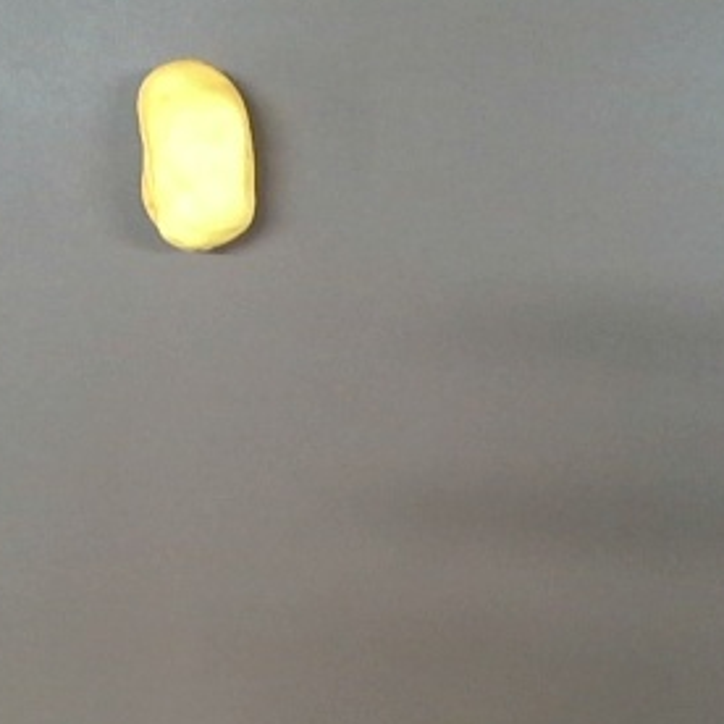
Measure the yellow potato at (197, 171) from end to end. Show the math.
Actual size ≈ 9.2 cm
Opposite edges: (191, 60), (202, 251)
Apparent size = √((202 − 191)² + (251 − 60)²) = 191 px
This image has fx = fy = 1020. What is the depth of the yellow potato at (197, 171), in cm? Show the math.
Depth = focal length × actual size / apparent size = 1020 × 9.2 / 191 = 49.1 cm
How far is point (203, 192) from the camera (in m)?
0.505
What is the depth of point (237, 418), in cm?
58.4
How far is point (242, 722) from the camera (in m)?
0.642
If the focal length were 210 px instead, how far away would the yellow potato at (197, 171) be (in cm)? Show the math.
Depth = focal length × actual size / apparent size = 210 × 9.2 / 191 = 10.1 cm
